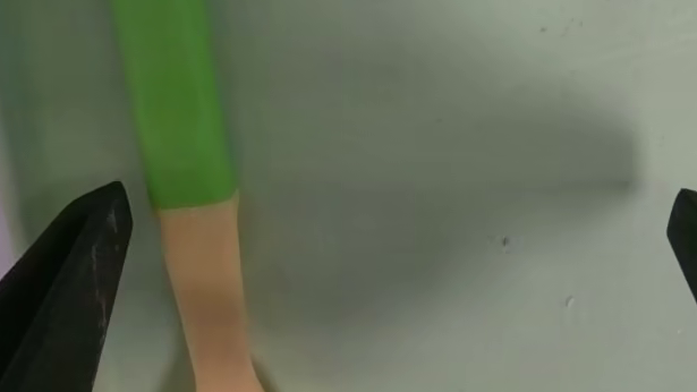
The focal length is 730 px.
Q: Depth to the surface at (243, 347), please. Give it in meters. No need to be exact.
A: The depth is 0.13 m.
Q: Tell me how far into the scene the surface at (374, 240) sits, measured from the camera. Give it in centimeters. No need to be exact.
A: It's about 14 cm away.
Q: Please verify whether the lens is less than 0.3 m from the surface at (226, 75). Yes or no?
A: yes
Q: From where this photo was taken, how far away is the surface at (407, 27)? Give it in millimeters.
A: About 130 mm.
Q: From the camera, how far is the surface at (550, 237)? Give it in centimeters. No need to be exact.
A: That's 14 cm.
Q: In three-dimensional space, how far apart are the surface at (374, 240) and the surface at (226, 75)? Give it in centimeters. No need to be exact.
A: I get 4 cm.
